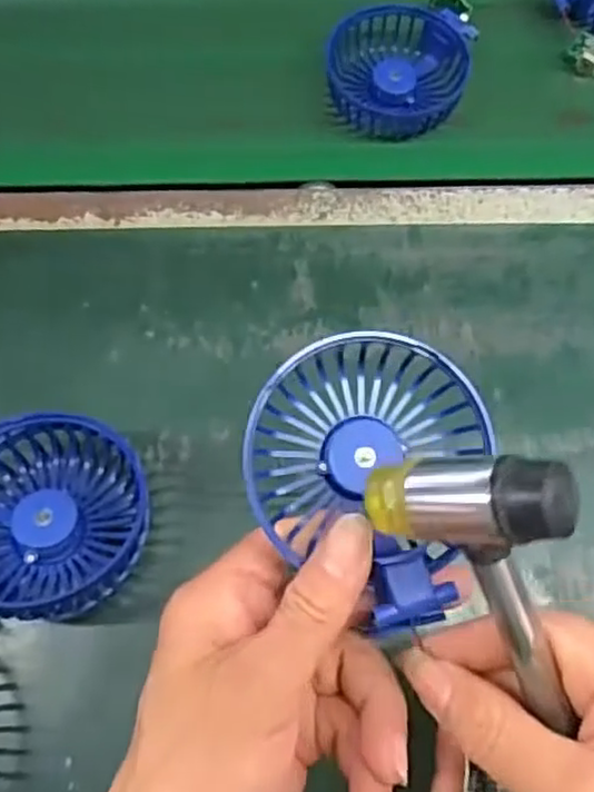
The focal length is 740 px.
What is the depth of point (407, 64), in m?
0.464
